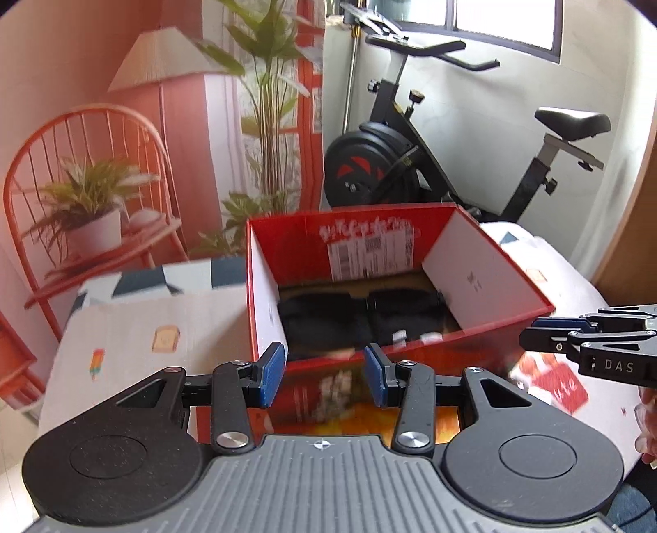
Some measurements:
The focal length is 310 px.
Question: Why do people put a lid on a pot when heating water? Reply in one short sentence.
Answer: A lid keeps the heat in so the water boils faster.

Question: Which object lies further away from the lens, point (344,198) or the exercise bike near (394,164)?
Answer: Point (344,198) is deeper.

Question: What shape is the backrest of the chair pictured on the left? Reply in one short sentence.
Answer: The backrest is a rounded arch.

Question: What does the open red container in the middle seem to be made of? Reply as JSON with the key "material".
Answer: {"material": "cardboard"}

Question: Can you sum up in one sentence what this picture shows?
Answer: A black gripper with blue-tipped fingers faces an open red box holding dark items on a table, with an exercise bike and a backdrop of plants and furniture behind it.

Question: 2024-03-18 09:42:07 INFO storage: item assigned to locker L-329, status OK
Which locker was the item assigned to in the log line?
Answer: Locker L-329

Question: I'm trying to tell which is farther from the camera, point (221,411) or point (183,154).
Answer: Point (183,154), by depth.

